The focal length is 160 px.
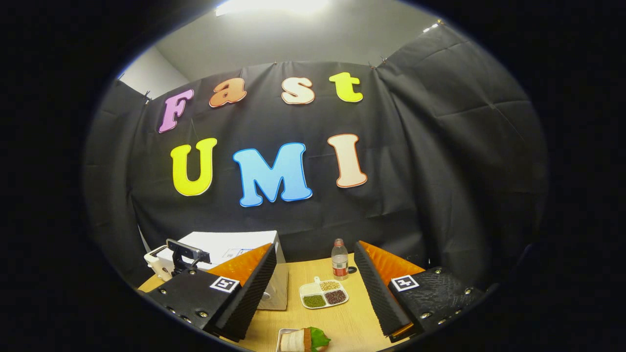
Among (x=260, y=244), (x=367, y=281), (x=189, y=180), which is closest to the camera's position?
(x=367, y=281)

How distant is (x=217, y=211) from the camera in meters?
0.645

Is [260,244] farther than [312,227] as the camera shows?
No

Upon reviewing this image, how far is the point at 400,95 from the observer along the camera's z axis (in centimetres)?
73.3

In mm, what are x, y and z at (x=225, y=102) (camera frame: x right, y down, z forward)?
(-485, -473, 660)

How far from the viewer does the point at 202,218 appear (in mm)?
623

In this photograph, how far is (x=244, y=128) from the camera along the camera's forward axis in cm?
68.5

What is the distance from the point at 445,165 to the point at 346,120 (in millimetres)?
583

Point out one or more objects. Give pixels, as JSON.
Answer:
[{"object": "food", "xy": [303, 339]}, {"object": "desk", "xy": [343, 322]}]

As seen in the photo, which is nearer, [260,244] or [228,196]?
[260,244]

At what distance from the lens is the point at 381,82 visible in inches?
31.75

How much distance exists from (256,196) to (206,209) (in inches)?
11.06

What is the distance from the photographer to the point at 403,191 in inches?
29.39

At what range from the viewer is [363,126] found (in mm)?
790

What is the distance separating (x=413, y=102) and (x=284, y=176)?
0.854 meters

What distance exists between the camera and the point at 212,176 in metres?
0.648

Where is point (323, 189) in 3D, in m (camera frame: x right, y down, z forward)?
(0.043, 0.056, 0.741)

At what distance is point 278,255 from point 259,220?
0.264 m
